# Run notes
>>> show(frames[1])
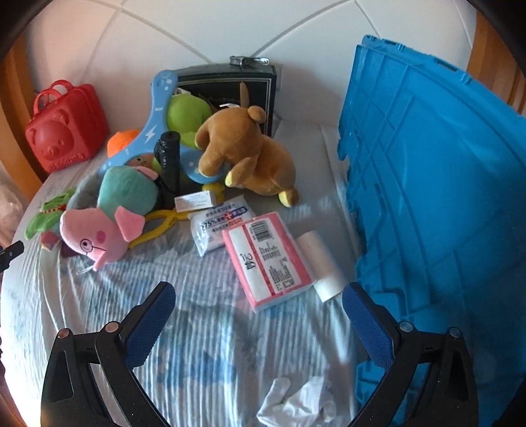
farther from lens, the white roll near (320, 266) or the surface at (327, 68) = the surface at (327, 68)
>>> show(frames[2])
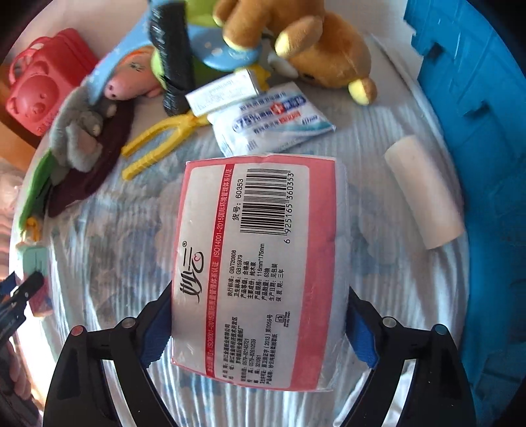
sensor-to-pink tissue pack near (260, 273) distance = 8.6cm
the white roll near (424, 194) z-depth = 12.6cm
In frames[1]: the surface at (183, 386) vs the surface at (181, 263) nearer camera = the surface at (183, 386)
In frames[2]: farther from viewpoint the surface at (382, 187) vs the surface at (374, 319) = the surface at (382, 187)
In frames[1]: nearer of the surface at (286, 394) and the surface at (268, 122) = the surface at (286, 394)
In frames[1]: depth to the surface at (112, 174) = 25.7cm
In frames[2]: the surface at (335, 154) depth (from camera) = 15.2cm
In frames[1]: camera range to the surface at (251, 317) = 25.1cm
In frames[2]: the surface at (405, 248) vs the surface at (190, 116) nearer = the surface at (405, 248)
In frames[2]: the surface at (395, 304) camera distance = 11.6cm
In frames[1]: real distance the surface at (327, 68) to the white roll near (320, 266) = 49.6cm
